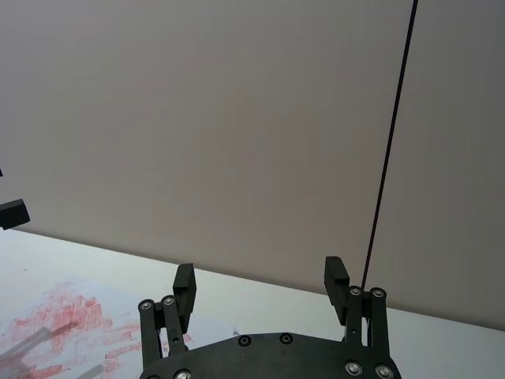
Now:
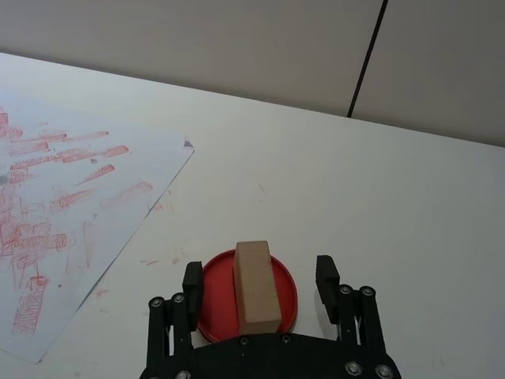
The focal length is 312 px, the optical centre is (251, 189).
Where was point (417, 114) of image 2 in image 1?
[416, 300]
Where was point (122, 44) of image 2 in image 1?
[184, 243]
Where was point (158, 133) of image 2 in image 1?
[212, 322]
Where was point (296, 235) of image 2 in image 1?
out of view
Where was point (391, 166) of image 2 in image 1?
[401, 352]
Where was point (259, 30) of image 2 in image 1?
[287, 240]
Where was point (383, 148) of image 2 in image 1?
[392, 332]
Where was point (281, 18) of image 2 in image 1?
[302, 234]
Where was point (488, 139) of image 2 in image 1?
[481, 322]
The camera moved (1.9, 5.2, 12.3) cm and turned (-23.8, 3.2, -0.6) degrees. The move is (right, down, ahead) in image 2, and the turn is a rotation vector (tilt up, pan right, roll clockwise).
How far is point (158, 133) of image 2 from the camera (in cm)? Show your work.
Match in image 1: (212, 322)
Lens distortion: small
Corrected for the turn = (212, 322) rotated by (23.8, -3.2, 0.6) degrees = (197, 185)
Disparity in y = 185 - 133 = 52 px
Pixels from centre = 185 - 189 = -4 px
Depth = (focal length * move down - pixels from centre * move ahead) / disparity = (312 * 5.2 - (-4) * 12.3) / 52 = (1622.4 - (-49.2)) / 52 = 1671.6 / 52 = 32.1 cm
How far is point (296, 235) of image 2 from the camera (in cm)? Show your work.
Match in image 1: out of view, so can't triangulate
Depth by eye: about 24.1 cm
